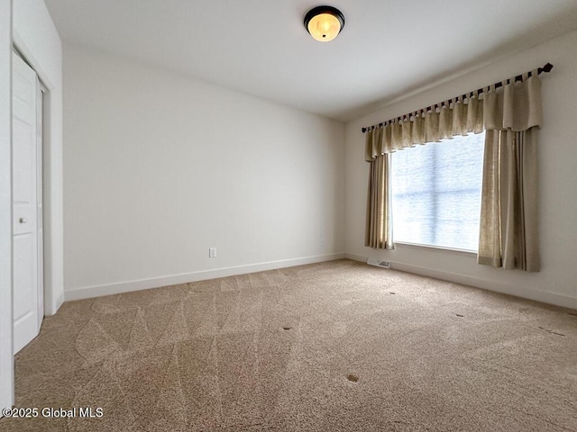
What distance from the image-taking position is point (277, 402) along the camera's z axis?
3.86ft

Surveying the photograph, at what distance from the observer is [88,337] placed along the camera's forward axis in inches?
70.8

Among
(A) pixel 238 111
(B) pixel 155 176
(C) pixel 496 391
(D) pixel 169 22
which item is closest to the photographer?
(C) pixel 496 391

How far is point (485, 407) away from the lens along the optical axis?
1.17 meters

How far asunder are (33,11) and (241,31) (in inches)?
61.3

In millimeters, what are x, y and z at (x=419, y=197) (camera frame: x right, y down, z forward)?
(1965, -277, 3629)

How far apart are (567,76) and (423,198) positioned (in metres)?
1.79

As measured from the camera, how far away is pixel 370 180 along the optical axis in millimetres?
4152

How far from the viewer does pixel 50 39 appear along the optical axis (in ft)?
6.99

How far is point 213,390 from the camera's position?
4.14 ft

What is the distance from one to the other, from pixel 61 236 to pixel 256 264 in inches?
89.0

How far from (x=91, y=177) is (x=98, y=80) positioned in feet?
3.47

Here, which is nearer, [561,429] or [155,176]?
[561,429]

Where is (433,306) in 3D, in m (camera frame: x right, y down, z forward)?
(1.43, 0.90, 2.40)

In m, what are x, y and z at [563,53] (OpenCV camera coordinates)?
(2.69, -1.59, 2.37)

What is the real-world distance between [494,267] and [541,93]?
6.30ft

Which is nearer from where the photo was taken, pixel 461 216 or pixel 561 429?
pixel 561 429

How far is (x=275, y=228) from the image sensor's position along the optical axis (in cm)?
391

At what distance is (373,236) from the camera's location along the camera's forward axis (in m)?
4.07

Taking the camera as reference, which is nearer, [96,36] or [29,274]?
[29,274]

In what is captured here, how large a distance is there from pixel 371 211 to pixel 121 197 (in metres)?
3.59

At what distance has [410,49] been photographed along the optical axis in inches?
102

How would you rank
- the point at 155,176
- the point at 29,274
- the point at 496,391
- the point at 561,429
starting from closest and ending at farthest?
the point at 561,429
the point at 496,391
the point at 29,274
the point at 155,176
